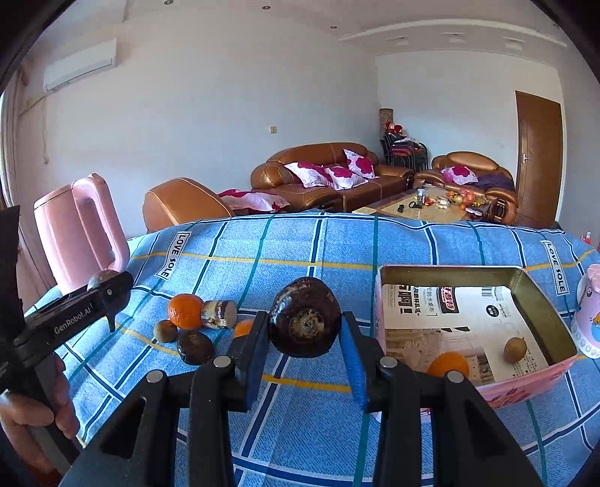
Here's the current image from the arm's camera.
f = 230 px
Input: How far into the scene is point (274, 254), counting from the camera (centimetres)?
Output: About 31.4 cm from the camera.
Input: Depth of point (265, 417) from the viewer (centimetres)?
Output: The depth is 14.3 cm.
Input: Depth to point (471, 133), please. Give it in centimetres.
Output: 261.1 cm, roughly.
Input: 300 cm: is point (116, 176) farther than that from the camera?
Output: no
